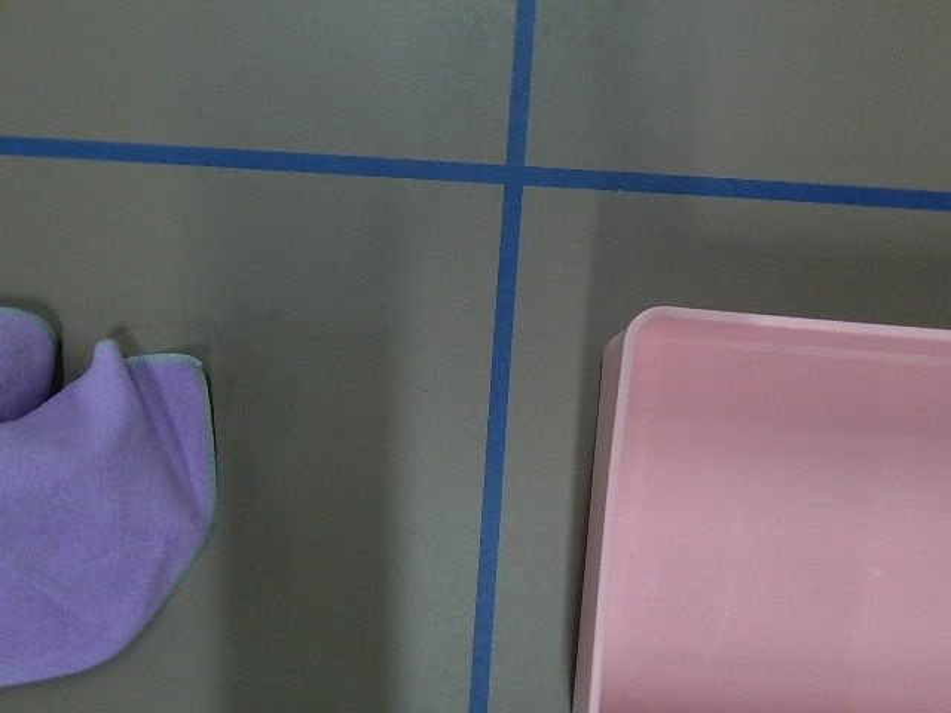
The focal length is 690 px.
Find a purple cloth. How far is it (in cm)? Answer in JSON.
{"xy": [107, 464], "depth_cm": 32.3}
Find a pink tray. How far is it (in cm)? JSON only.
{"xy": [767, 572], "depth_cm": 36.2}
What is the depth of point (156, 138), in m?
0.367
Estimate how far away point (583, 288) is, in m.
0.363
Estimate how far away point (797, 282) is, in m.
0.361
